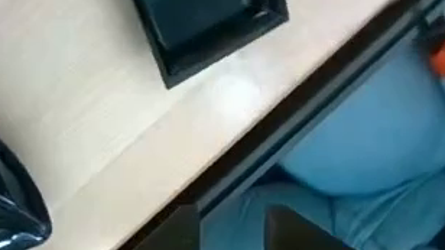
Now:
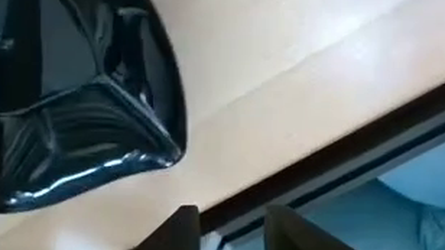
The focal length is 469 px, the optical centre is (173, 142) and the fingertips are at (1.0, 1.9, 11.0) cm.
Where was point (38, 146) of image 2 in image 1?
out of view
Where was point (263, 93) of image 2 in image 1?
[105, 174]
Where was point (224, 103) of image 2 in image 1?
[76, 189]
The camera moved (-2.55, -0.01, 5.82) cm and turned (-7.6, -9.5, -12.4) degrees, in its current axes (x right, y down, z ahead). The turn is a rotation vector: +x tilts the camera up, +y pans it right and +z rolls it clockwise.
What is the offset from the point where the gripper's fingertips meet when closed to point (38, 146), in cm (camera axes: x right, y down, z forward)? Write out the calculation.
Match in image 1: out of view, so can't triangulate
Depth by eye ≈ 12.9 cm
Right of the camera = (x − centre x) × depth / focal length = (38 − 173) × 12.9 / 469 = -3.7 cm
Down from the camera = (y − centre y) × depth / focal length = (146 − 142) × 12.9 / 469 = 0.1 cm
From the fingertips = (right, down, depth) − fingertips = (-3.7, 0.1, 12.9) − (1.0, 1.9, 11.0) = (-4.7, -1.8, 1.9) cm
Between the fingers? no
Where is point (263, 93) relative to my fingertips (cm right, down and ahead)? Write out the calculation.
Match in image 1: (105, 174)
Lens distortion: small
Without the rotation = (105, 174) rotated by (7.6, 9.5, 12.4) degrees = (184, 105)
Disparity in x = 184 − 263 = -79 px
Pixels from centre = 184 − 173 = 11 px
Depth = (focal length × move right − pixels from centre × move ahead) / disparity = (469 × (-2.55) − 11 × 5.82) / (-79) = (-1195.95 − 64.02) / (-79) = -1259.97 / (-79) = 15.9 cm
Right of the camera = (x − centre x) × depth / focal length = (263 − 173) × 15.9 / 469 = 3.1 cm
Down from the camera = (y − centre y) × depth / focal length = (93 − 142) × 15.9 / 469 = -1.7 cm
From the fingertips = (right, down, depth) − fingertips = (3.1, -1.7, 15.9) − (1.0, 1.9, 11.0) = (2.1, -3.6, 4.9) cm
Between the fingers? no
